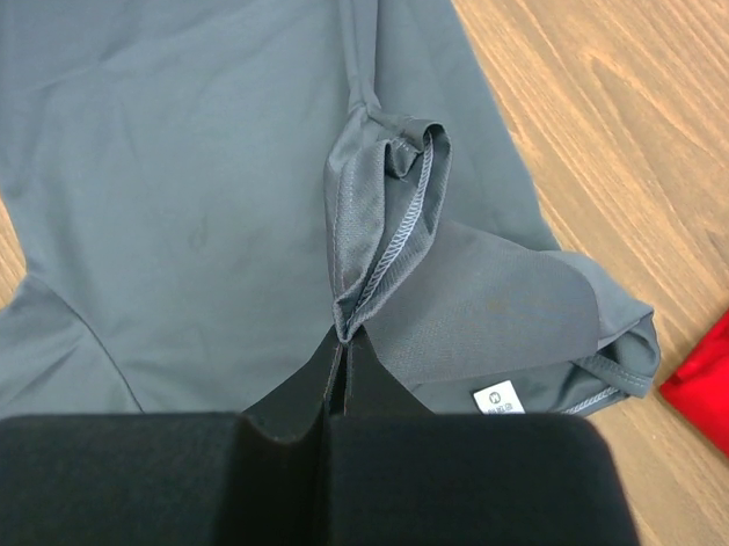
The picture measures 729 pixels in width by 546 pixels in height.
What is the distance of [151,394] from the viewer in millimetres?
265

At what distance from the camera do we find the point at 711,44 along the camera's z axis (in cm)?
29.9

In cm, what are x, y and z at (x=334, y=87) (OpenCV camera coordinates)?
(-1.9, -11.8, 29.0)

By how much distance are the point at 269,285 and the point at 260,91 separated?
0.12 meters

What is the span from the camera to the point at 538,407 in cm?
26.7

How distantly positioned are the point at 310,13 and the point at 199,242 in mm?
166

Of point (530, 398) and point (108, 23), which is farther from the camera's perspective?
point (108, 23)

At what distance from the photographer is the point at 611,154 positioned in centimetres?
28.8

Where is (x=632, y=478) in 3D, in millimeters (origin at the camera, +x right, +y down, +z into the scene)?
(157, 121, 263)

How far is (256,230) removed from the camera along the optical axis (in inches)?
10.95

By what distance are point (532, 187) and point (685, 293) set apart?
0.12m

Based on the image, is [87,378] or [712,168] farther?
[712,168]

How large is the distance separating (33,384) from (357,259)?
23.2 cm

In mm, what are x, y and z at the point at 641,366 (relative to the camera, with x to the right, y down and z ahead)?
(159, 54, 258)

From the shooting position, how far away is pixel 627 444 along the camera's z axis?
0.872 feet

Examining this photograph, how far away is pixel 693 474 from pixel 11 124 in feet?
1.53

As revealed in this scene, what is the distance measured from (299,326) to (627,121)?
0.25m

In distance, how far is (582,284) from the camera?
253 millimetres

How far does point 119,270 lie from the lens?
274 millimetres

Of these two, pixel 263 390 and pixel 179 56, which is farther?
pixel 179 56

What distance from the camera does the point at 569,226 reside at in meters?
0.28
